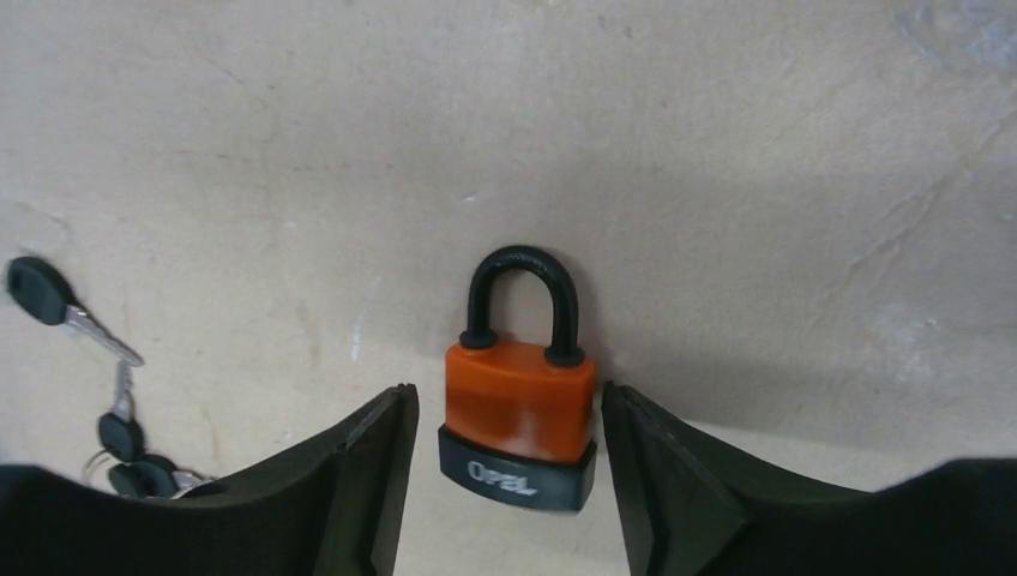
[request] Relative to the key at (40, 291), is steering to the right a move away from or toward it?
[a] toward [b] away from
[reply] [b] away from
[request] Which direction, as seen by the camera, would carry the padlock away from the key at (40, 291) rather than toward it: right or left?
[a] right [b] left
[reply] [a] right
